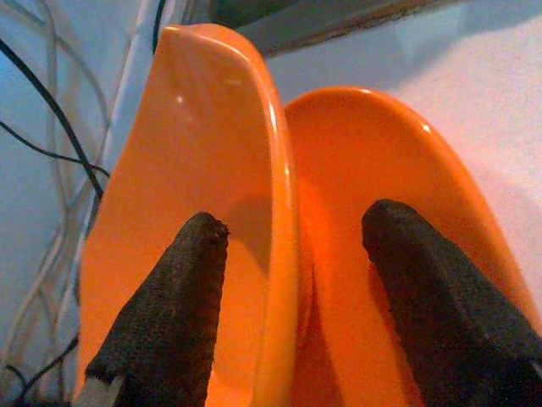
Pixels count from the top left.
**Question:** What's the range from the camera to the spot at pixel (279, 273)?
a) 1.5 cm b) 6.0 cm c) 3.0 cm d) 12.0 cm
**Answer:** b

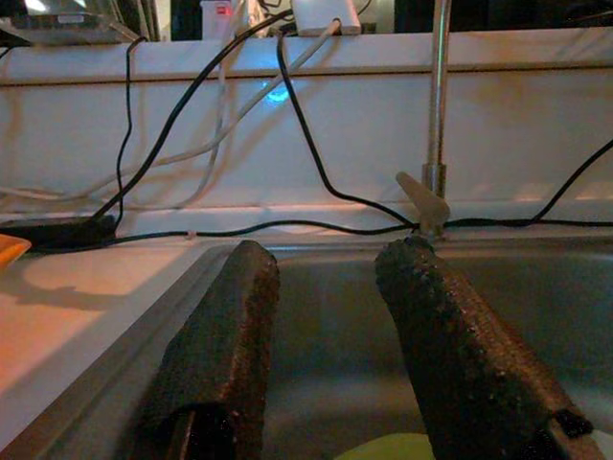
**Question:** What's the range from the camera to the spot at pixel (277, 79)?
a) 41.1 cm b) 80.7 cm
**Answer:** a

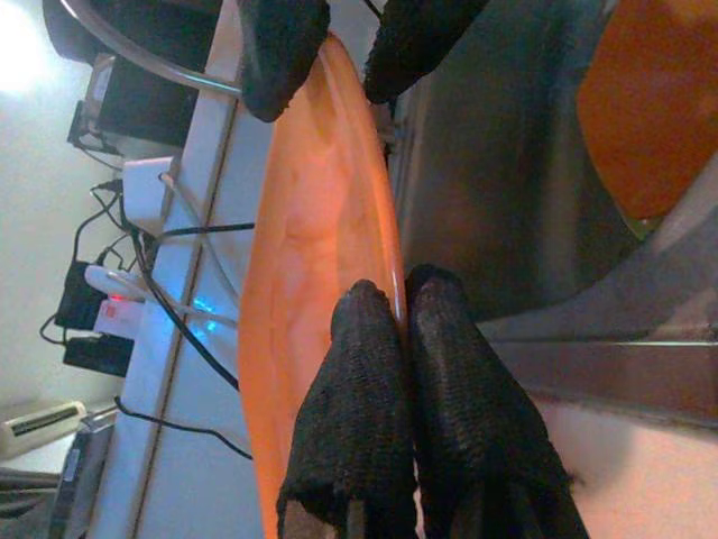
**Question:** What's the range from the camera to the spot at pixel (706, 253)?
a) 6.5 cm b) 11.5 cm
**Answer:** b

